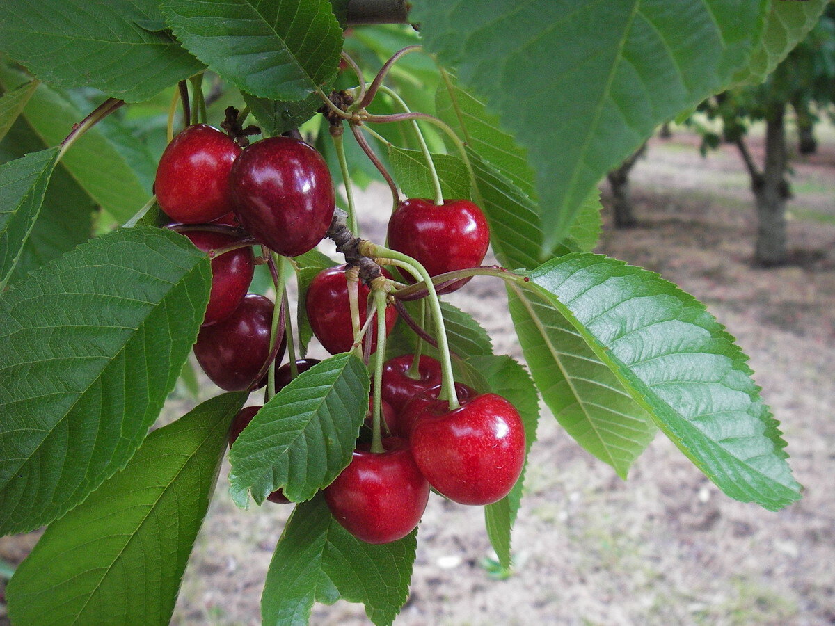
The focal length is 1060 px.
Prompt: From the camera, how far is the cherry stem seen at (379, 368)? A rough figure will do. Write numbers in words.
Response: nine inches

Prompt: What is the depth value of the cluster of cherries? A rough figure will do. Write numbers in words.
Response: ten inches

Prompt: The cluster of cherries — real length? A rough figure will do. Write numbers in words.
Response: four inches

